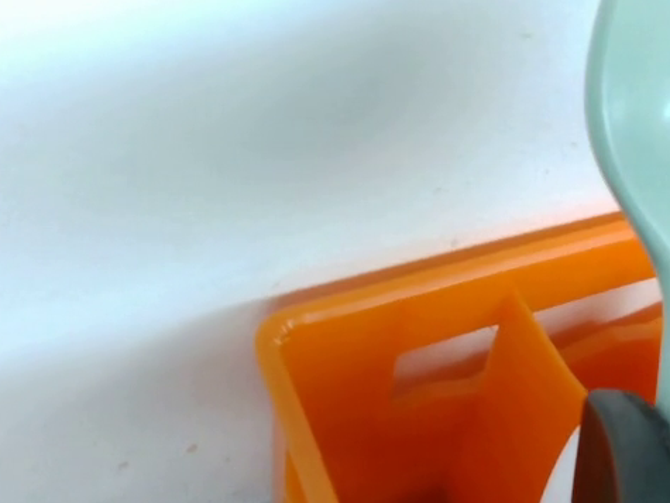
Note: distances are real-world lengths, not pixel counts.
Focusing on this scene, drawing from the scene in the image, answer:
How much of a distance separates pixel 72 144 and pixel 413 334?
0.11m

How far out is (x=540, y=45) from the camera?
8.21 inches

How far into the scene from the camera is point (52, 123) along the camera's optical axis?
0.18 m

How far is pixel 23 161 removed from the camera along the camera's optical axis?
186 millimetres

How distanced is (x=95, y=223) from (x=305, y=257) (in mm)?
59

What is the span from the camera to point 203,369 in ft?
0.86

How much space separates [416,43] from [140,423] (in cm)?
15.1

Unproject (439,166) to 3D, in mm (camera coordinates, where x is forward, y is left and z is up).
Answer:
(228, -28, 23)

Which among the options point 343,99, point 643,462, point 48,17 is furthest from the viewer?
point 343,99

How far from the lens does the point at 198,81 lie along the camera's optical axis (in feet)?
0.61

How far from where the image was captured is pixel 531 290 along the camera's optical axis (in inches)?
9.71

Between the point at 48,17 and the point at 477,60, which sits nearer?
the point at 48,17

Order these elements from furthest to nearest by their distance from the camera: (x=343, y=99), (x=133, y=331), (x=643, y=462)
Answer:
(x=133, y=331) > (x=343, y=99) > (x=643, y=462)

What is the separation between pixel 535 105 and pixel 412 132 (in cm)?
3.4

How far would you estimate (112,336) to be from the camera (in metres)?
0.24

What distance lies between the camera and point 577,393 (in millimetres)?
226

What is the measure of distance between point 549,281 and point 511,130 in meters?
0.05

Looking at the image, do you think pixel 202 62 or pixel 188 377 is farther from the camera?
pixel 188 377

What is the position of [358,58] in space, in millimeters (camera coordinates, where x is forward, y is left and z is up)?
(195, -6, 44)

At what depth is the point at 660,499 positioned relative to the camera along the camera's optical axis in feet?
0.27

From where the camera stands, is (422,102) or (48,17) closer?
(48,17)

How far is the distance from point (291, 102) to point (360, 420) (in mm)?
117

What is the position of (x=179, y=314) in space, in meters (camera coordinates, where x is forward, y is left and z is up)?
(0.242, 0.044, -0.018)
